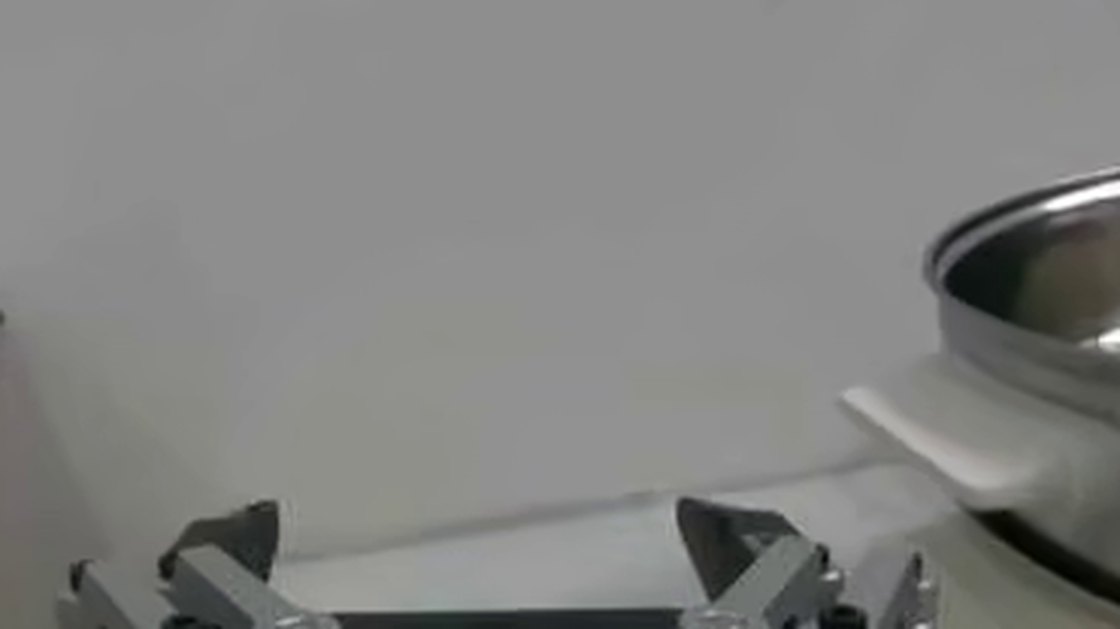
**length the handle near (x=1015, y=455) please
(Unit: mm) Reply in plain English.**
The longest side of the handle near (x=1015, y=455) is approximately 84 mm.

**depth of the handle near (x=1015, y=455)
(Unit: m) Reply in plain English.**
Relative to the camera, the handle near (x=1015, y=455) sits at a depth of 0.269 m.

